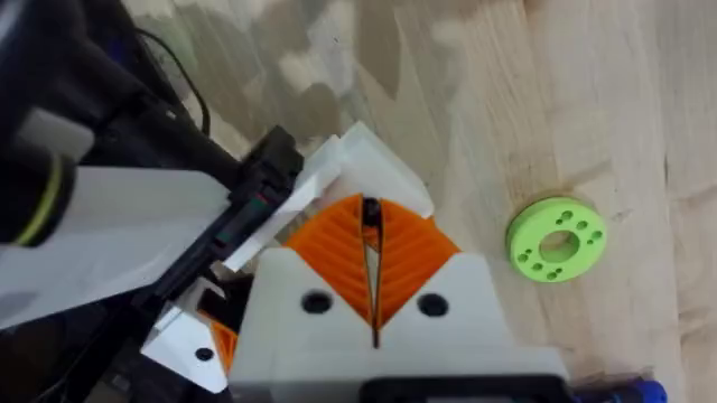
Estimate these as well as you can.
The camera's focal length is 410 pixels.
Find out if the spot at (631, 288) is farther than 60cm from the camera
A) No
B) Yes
A)

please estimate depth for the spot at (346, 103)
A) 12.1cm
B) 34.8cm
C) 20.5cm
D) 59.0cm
B)

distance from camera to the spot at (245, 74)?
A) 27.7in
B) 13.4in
B)

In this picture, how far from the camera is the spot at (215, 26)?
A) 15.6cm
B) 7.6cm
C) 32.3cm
C)

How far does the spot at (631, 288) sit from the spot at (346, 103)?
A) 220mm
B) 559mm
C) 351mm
C)

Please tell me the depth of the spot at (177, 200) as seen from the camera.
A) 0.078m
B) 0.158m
B)

